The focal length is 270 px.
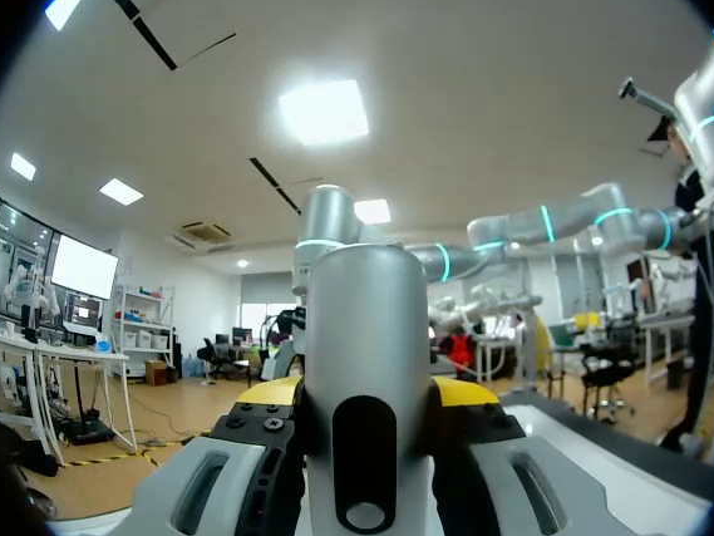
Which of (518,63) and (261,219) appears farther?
(261,219)

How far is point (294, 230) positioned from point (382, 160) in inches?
80.77

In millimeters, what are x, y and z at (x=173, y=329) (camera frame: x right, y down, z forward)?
(-3509, 1169, 4104)

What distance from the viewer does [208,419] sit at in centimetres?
222.4

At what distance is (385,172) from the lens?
2701 millimetres

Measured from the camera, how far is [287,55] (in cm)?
130.9

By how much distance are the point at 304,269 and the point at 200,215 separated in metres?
3.75

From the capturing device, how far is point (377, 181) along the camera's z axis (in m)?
2.87

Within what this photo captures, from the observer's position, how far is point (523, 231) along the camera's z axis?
623 millimetres

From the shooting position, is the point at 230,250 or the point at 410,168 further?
the point at 230,250

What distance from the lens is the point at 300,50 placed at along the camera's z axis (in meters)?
1.28

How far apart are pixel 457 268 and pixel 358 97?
1588 mm

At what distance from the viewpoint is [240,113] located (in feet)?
5.77

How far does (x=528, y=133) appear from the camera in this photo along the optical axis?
188.4 centimetres

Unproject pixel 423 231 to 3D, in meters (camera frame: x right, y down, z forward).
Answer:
(1.059, -0.582, 4.136)

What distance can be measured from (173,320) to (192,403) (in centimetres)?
221.7

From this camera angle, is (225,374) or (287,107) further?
(225,374)

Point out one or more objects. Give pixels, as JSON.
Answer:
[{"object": "probe", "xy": [367, 369]}]
